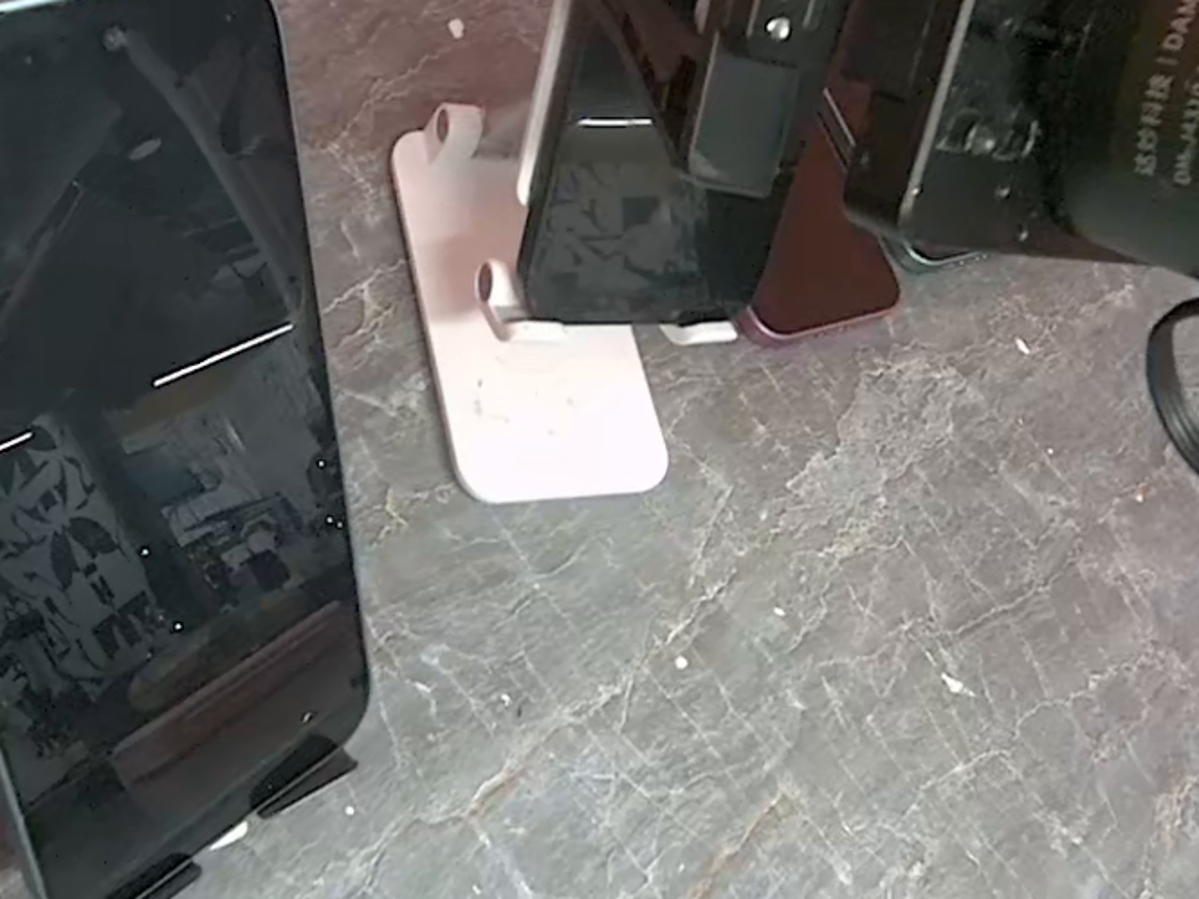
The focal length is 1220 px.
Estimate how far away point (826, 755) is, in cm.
33.5
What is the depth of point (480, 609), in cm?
31.0
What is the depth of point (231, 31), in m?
0.183
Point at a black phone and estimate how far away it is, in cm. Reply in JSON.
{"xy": [49, 148], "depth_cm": 16.7}
